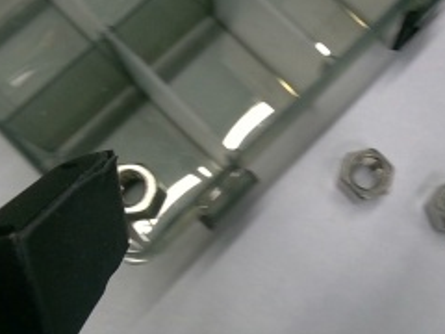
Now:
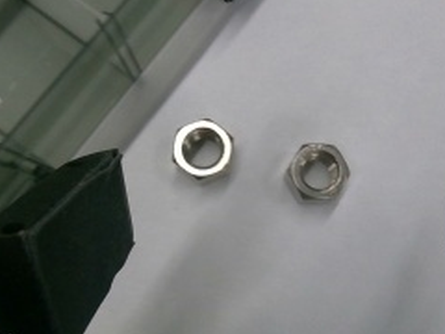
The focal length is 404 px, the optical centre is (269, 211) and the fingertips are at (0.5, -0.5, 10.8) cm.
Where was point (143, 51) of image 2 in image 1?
[326, 85]
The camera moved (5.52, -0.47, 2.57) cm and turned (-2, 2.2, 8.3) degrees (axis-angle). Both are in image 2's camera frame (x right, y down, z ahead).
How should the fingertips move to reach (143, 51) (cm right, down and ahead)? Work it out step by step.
Same point in image 1: (326, 85)
Lens distortion: small
Corrected for the turn = (326, 85) rotated by (2, -2.2, -8.3) degrees = (291, 64)
Disparity in x = 291 - 143 = 148 px
Pixels from centre = 291 - 269 = 22 px
Depth = (focal length * move right - pixels from centre * move ahead) / disparity = (404 * 5.52 - 22 * 2.57) / 148 = (2230.08 - 56.54) / 148 = 2173.54 / 148 = 14.7 cm
Right of the camera = (x - centre x) * depth / focal length = (143 - 269) * 14.7 / 404 = -4.6 cm
Down from the camera = (y - centre y) * depth / focal length = (51 - 211) * 14.7 / 404 = -5.8 cm
Offset = (right, down, depth) - fingertips = (-4.6, -5.8, 14.7) - (0.5, -0.5, 10.8) = (-5.1, -5.3, 3.9) cm
Between the fingers? no
